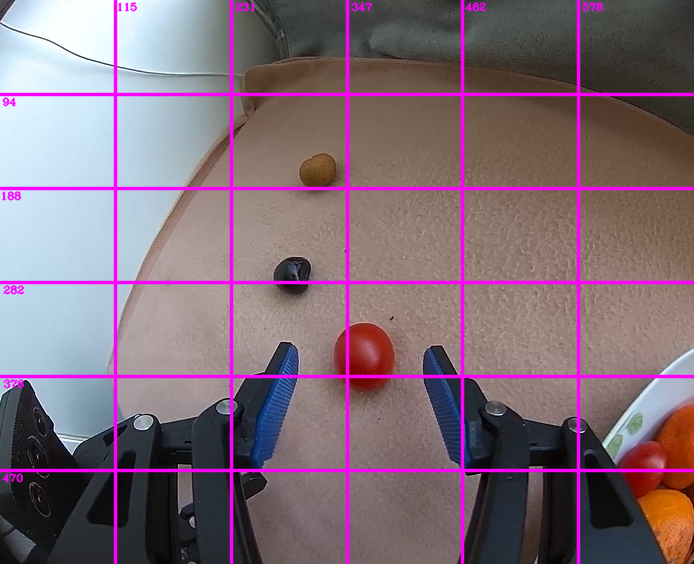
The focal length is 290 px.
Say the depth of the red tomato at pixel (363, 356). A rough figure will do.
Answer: 13 centimeters.
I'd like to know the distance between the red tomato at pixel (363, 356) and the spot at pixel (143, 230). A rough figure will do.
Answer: 29 centimeters.
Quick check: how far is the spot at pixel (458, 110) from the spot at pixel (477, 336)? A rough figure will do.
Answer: 16 centimeters.
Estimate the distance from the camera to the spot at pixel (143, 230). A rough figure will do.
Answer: 27 centimeters.
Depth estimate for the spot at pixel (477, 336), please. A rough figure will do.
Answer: 13 centimeters.
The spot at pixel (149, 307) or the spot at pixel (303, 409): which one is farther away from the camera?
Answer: The spot at pixel (149, 307).
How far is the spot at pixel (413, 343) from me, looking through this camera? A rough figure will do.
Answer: 15 centimeters.
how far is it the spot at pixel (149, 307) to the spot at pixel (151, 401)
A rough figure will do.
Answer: 10 centimeters.
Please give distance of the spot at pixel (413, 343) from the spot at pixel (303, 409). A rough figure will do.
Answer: 7 centimeters.
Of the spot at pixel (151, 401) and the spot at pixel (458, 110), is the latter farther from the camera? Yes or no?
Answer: No.
